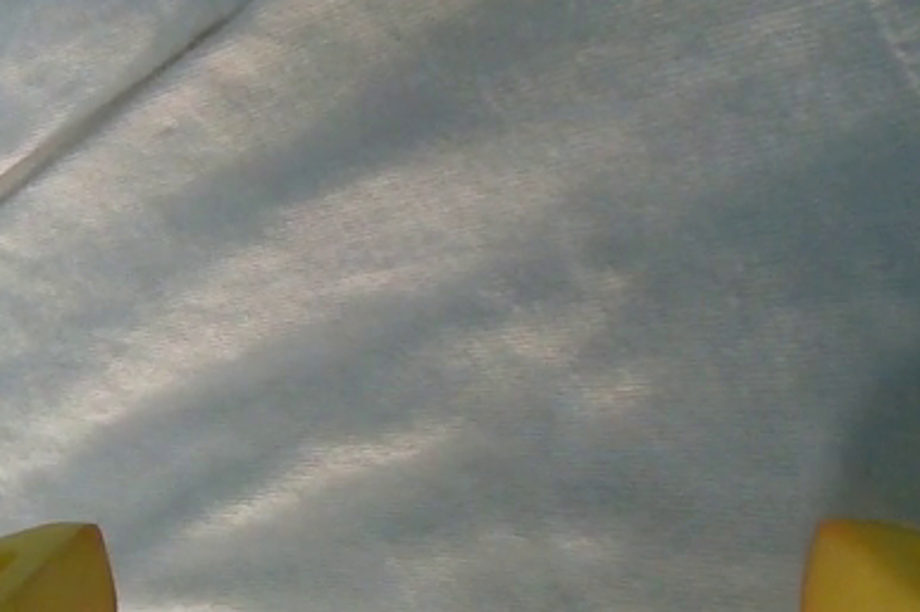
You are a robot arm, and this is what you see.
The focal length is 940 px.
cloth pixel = (x=463, y=313)
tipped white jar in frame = False.
